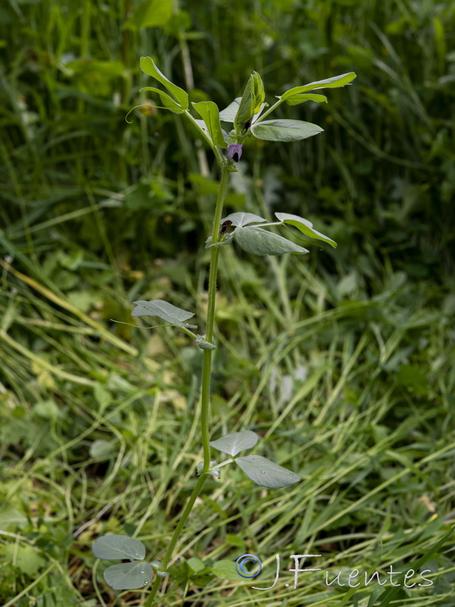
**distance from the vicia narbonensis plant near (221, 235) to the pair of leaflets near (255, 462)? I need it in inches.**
Roughly 6.3 inches

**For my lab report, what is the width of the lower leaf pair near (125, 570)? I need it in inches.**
Roughly 1.5 inches

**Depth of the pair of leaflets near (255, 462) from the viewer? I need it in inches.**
Roughly 23.8 inches

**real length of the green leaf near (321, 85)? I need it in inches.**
Roughly 2.0 inches

